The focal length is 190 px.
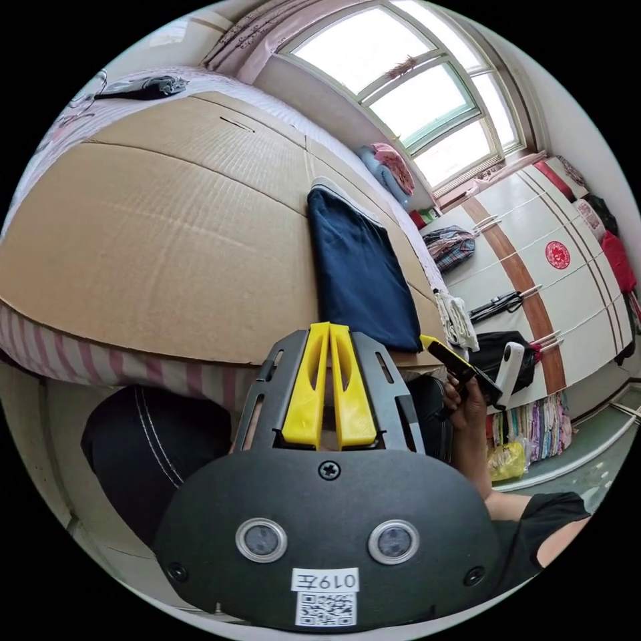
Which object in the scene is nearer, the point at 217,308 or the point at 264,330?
the point at 217,308

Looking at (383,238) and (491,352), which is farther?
(491,352)

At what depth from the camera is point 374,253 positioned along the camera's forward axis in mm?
414

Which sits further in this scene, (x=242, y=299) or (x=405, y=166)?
(x=405, y=166)

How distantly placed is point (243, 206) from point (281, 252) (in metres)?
0.09

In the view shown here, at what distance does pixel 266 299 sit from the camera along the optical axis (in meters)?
0.20

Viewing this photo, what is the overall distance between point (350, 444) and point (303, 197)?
0.44 m

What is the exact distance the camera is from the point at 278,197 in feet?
0.96

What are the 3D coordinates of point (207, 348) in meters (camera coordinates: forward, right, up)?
(0.144, -0.100, -0.021)

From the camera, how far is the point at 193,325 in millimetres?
141

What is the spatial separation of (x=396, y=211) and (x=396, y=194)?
0.62m

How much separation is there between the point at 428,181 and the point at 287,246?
340.9cm

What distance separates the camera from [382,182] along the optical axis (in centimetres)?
153.5

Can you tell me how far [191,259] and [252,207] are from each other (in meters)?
0.14

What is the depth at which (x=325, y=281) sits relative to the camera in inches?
10.16

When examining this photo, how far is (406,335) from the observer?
38.3 cm

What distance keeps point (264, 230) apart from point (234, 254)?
71 millimetres

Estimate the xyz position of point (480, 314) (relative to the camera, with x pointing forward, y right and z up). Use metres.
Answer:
(1.708, 1.799, 0.114)

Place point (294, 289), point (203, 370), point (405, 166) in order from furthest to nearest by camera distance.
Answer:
point (405, 166) > point (294, 289) > point (203, 370)

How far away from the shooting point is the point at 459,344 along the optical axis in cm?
81.2

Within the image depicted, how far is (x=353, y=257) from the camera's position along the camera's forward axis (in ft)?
1.12

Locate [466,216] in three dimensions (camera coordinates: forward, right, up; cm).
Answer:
(191.6, 200.9, 152.4)

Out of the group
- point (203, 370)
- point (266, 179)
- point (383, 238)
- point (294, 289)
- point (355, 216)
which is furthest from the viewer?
point (383, 238)
